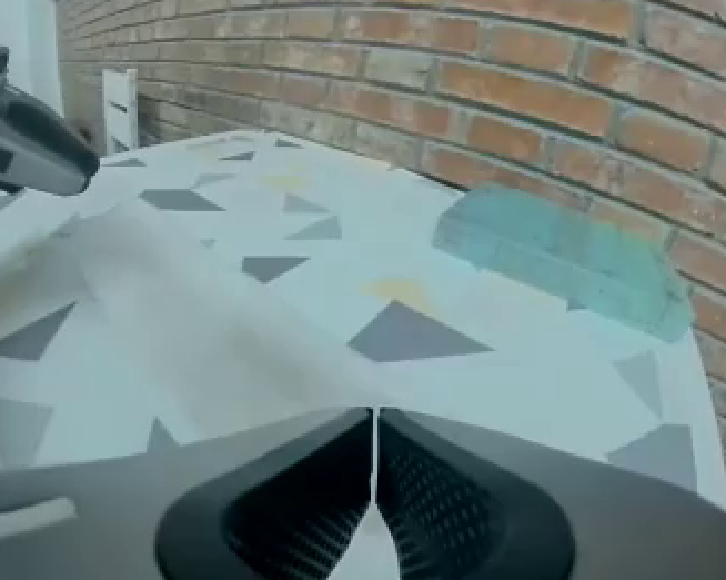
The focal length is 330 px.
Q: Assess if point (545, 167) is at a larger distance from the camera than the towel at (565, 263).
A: Yes.
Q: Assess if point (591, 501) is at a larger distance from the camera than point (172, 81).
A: No.
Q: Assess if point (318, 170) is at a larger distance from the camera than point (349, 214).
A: Yes.
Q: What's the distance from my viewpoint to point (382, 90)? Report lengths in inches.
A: 17.5 inches.
